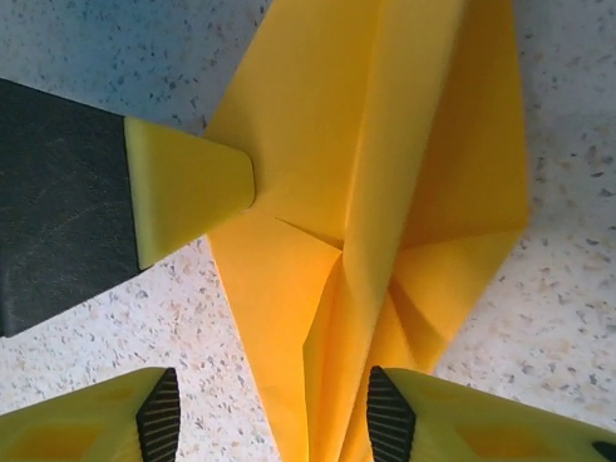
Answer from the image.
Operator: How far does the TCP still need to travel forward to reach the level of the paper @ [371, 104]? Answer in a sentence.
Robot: I'd say 6.2 cm.
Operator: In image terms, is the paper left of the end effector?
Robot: no
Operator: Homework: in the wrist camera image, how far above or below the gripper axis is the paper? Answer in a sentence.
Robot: Moving 3.9 cm up aligns it.
